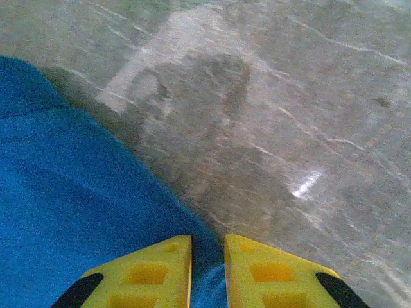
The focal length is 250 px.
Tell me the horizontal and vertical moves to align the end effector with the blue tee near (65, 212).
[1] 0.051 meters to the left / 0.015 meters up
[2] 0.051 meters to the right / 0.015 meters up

1

